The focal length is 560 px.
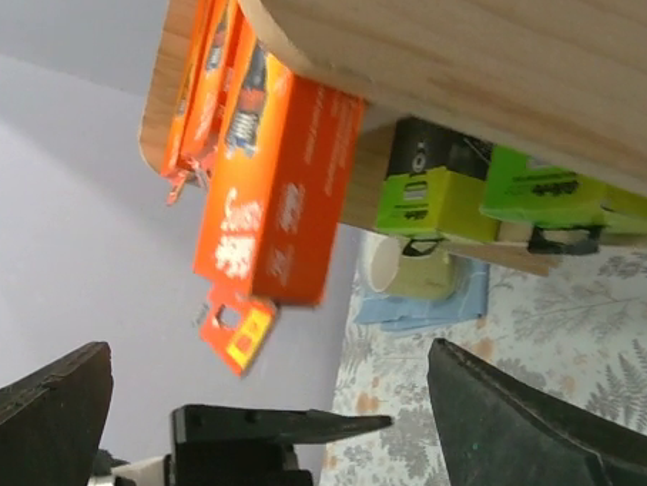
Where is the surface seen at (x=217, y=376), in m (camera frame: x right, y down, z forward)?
(-0.203, 0.255, 1.043)

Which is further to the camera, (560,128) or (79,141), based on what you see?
(79,141)

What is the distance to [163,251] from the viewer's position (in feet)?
3.38

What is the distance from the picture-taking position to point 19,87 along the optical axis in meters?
0.97

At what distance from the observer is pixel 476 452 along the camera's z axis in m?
0.11

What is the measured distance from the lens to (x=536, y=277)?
68.7 cm

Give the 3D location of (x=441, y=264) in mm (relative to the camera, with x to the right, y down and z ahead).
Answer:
(161, 30, 791)

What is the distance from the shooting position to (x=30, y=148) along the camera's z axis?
963 millimetres

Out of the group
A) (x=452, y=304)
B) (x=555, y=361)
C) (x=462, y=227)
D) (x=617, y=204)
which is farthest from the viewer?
(x=452, y=304)

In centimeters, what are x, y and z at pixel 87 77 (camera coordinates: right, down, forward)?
(-43.6, -30.6, 101.7)

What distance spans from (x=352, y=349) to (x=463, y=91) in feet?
3.07

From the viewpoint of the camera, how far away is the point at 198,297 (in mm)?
1046

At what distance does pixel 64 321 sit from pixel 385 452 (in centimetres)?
59.4

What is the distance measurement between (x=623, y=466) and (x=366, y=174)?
51.8cm

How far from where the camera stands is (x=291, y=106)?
161 mm

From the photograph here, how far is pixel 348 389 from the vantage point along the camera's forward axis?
1.04m

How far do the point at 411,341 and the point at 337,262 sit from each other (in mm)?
314

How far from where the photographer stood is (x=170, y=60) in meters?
0.50

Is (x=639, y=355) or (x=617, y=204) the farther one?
(x=639, y=355)

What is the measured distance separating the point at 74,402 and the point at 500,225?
37.4 centimetres

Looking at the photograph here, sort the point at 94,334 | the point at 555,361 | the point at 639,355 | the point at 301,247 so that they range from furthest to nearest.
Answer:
the point at 94,334, the point at 555,361, the point at 639,355, the point at 301,247

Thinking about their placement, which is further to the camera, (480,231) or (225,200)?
(480,231)

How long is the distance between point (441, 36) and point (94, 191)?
94.8 centimetres
